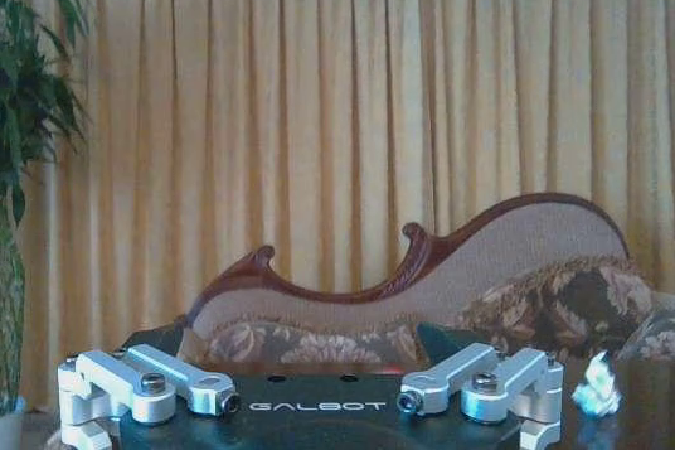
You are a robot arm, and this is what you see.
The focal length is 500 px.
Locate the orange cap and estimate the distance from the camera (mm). I don't see the orange cap anywhere in the frame.
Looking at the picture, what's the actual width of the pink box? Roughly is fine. I'd need a view that shows the pink box, and this one doesn't.
Is there a white scrap in view? Yes.
